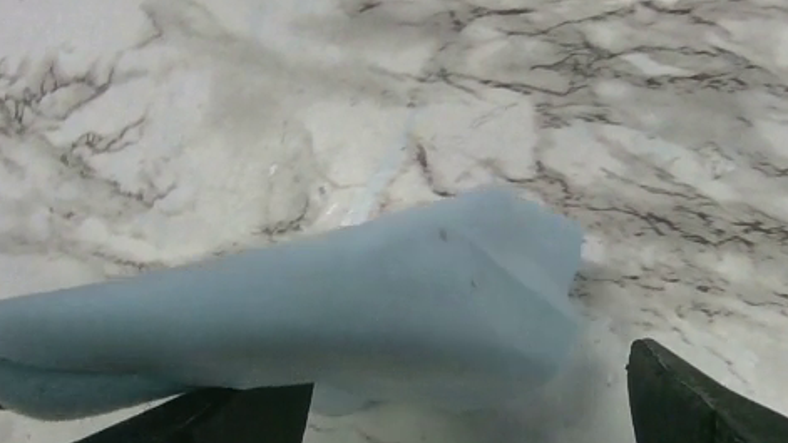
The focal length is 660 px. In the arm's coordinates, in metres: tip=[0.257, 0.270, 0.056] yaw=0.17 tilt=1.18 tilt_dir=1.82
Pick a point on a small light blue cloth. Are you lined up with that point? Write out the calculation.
Small light blue cloth: at (437, 301)
Spot straight below the gripper: (466, 358)
Offset right in the image ≈ 0.001 m
Offset up in the image ≈ 0.006 m
Image right, in the arm's axes = (cos(yaw), sin(yaw)) = (cos(0.17), sin(0.17)) = (0.986, 0.169)
Image up, in the arm's axes = (-sin(yaw), cos(yaw)) = (-0.169, 0.986)
Move = offset right × image right + offset up × image up = 0.001 × (0.986, 0.169) + 0.006 × (-0.169, 0.986) = (0.000, 0.006) m
New position = tip + move = (0.257, 0.270) + (0.000, 0.006) = (0.257, 0.276) m
Distance to move = √(0.000² + 0.006²) = 0.006 m
Lined up (within 0.02 m)? 0.006 < 0.02, so yes
